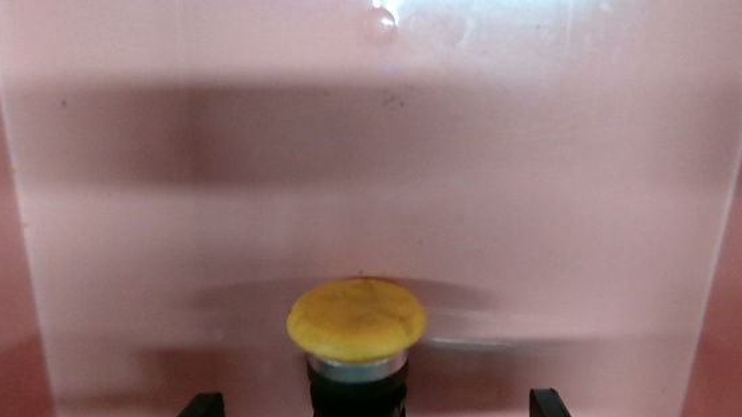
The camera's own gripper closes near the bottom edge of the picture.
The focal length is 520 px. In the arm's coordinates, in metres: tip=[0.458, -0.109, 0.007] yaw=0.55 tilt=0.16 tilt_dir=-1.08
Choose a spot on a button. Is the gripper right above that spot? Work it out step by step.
Button: pixel (355, 409)
Going straight down, the gripper lands at: (378, 405)
Gap right in the image ≈ -0.005 m
Gap up in the image ≈ 0.013 m
Image right, in the arm's axes = (cos(yaw), sin(yaw)) = (cos(0.55), sin(0.55)) = (0.853, 0.523)
Image up, in the arm's axes = (-sin(yaw), cos(yaw)) = (-0.523, 0.853)
Move = gap right · image right + gap up · image up = -0.005 · (0.853, 0.523) + 0.013 · (-0.523, 0.853) = (-0.011, 0.008) m
Goal = tip + move = (0.458, -0.109) + (-0.011, 0.008) = (0.447, -0.101) m
Distance to move = √((-0.011)² + 0.008²) = 0.014 m
Lined up (within 0.02 m)? 0.014 < 0.02, so yes
